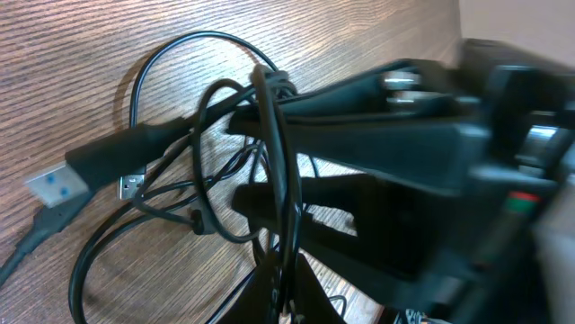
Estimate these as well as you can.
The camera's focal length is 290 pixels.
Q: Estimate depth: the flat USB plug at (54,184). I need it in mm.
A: 125 millimetres
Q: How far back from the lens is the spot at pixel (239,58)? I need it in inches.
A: 8.1 inches
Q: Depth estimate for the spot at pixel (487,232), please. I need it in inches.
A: 3.5 inches
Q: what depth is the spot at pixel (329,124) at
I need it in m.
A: 0.091 metres
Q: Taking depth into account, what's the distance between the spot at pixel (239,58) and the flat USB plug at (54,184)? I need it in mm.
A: 133 millimetres
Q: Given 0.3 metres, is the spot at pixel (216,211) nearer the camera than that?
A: Yes
